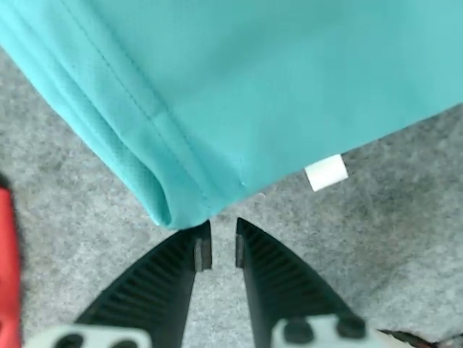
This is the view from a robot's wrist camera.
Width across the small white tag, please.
1.5cm.
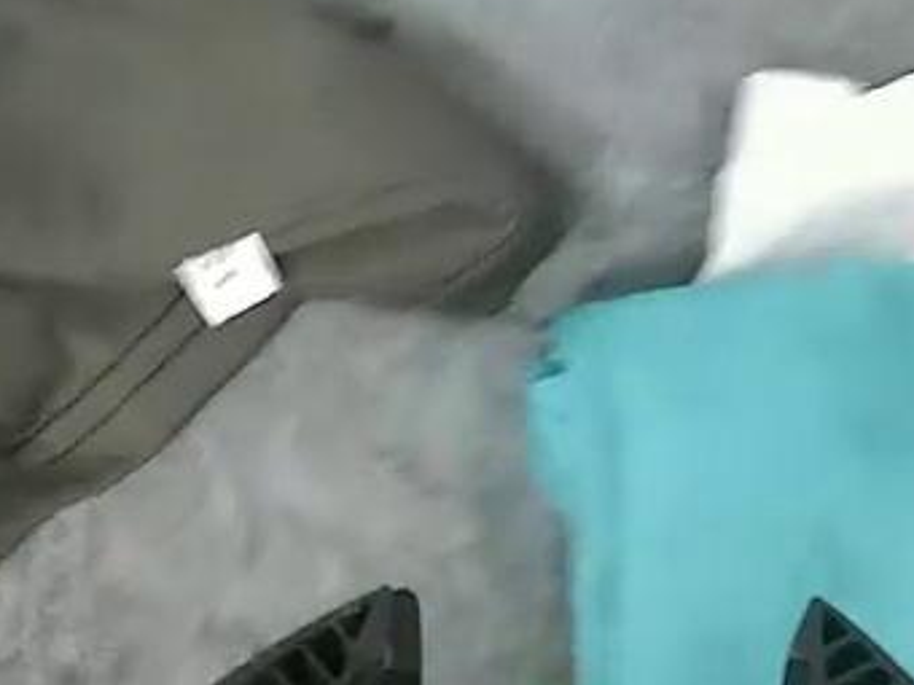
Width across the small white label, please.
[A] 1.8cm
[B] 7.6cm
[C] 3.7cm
[A] 1.8cm
